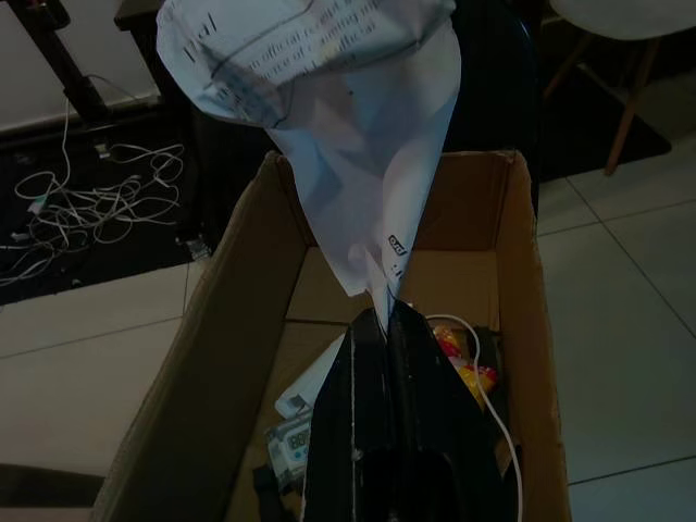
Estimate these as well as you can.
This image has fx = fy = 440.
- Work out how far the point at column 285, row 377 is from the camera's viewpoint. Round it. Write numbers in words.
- Fifty-four centimetres.
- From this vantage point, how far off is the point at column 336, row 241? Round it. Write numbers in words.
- Eleven centimetres.
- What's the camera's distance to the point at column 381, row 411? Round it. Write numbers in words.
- Seven centimetres.
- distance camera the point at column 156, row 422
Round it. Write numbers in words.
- Thirty-four centimetres.
